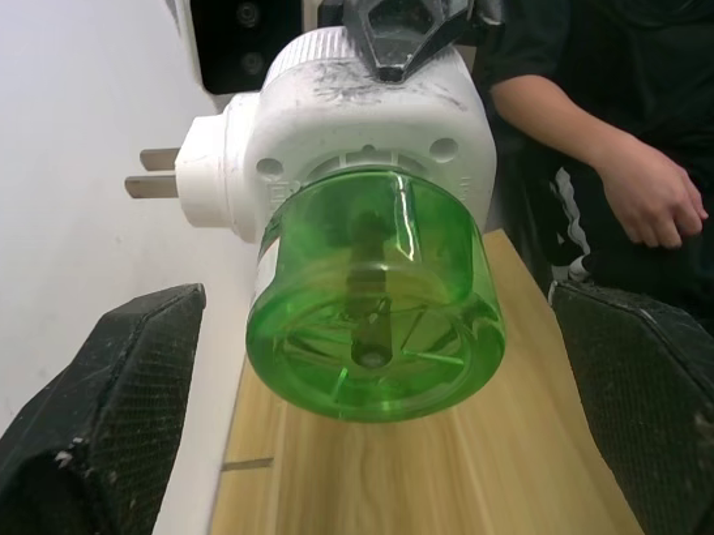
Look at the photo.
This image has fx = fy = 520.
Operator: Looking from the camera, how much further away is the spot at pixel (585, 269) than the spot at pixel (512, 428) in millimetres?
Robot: 469 mm
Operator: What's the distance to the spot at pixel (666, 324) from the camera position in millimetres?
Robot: 74 mm
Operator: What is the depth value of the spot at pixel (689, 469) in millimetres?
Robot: 65 mm
